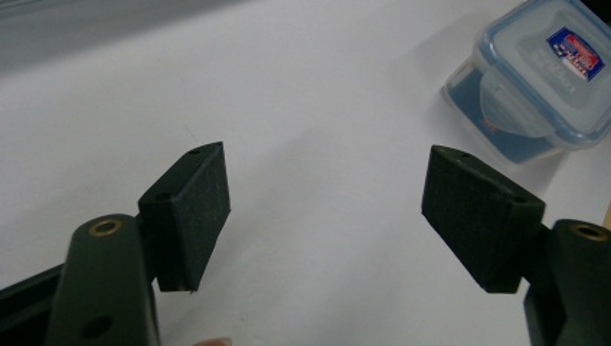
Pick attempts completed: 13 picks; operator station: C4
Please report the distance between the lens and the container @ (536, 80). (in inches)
7.6
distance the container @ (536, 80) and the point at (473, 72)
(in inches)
1.4
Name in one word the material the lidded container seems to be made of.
Plastic
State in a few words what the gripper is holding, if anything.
Nothing, it is empty.
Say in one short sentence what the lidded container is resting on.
The lidded container is resting on a white surface.
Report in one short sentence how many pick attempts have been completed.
13 picks have been completed.
